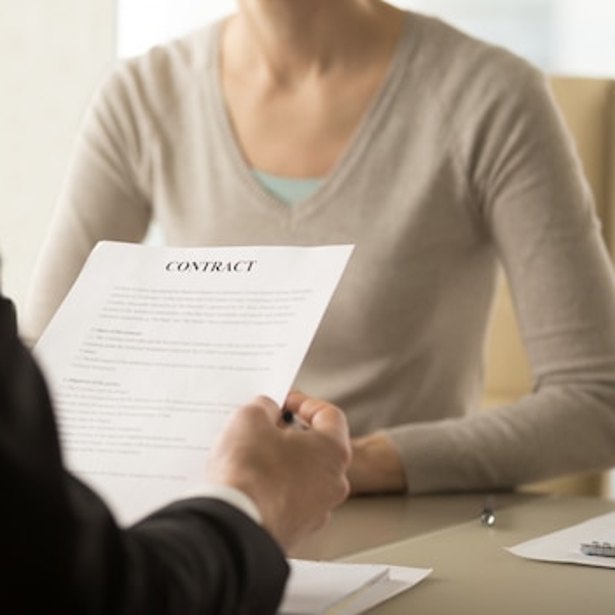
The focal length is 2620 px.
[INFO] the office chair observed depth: 9.6 feet
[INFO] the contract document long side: 0.9 feet
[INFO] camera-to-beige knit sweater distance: 8.9 feet
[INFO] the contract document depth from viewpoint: 6.6 feet
